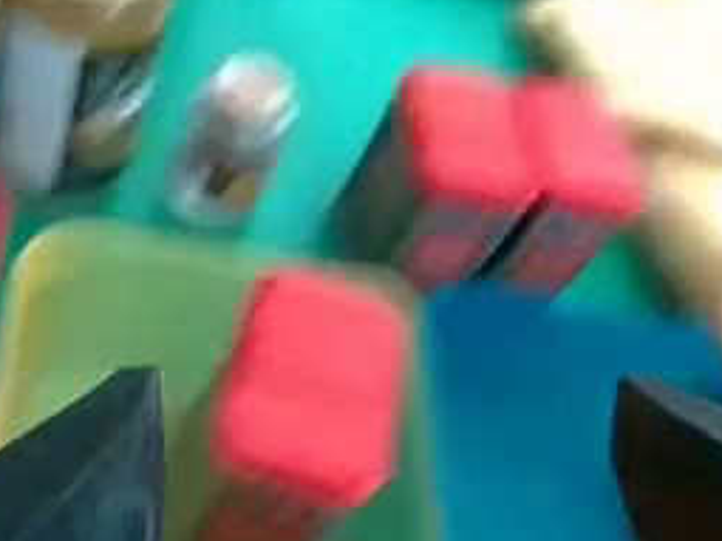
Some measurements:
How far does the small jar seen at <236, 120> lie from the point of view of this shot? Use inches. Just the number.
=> 13.5
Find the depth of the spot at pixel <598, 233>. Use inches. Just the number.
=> 14.4
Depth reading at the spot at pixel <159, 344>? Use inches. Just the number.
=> 12.2
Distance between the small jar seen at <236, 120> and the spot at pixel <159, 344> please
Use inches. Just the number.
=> 3.6
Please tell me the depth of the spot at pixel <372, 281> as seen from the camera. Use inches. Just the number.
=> 14.8
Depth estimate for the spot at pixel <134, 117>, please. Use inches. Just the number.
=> 13.1
